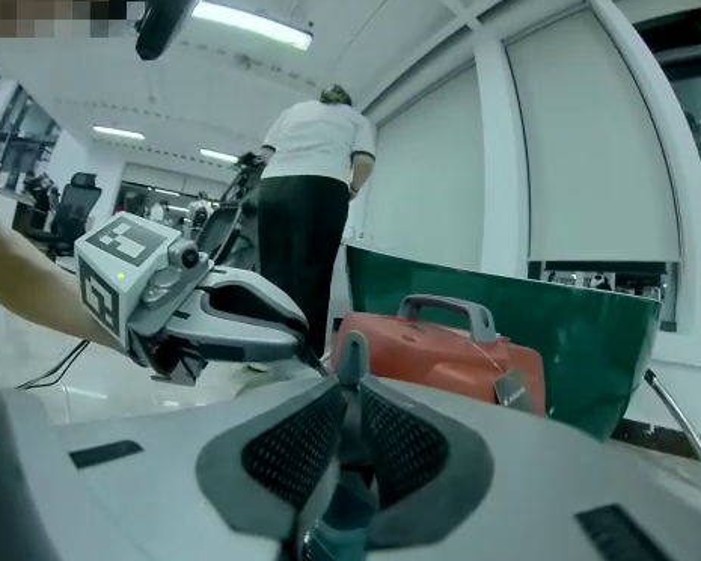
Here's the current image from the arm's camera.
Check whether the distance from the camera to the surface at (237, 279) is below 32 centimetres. yep
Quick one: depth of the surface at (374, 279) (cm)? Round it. 80
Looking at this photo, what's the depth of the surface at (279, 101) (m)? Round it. 2.64
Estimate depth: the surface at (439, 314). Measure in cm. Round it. 60
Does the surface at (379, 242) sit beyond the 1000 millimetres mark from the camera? yep
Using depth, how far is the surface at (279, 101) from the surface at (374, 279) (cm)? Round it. 333
